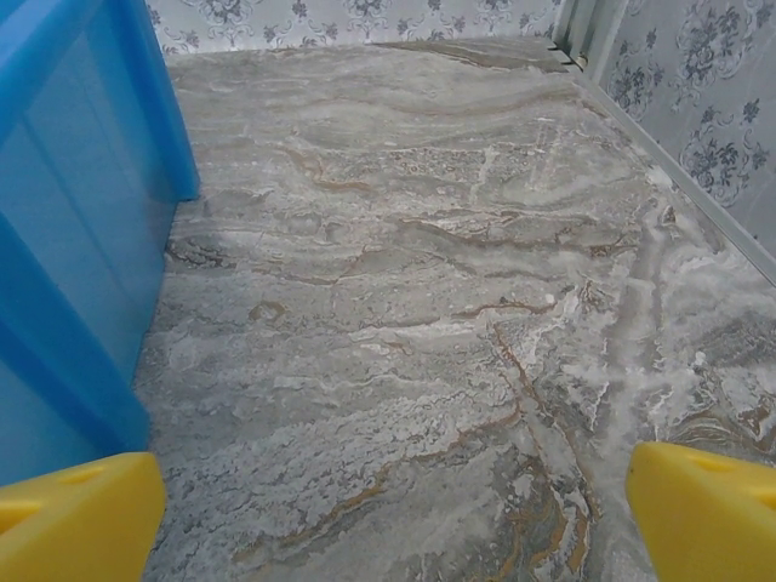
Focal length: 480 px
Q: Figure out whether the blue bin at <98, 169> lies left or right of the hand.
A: Left.
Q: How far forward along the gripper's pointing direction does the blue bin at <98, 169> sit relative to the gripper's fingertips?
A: 8.0 centimetres.
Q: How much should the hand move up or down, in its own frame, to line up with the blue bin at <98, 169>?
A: 4.4 centimetres up.
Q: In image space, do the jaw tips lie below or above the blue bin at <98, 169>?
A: Below.
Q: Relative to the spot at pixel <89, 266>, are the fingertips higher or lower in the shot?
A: Lower.
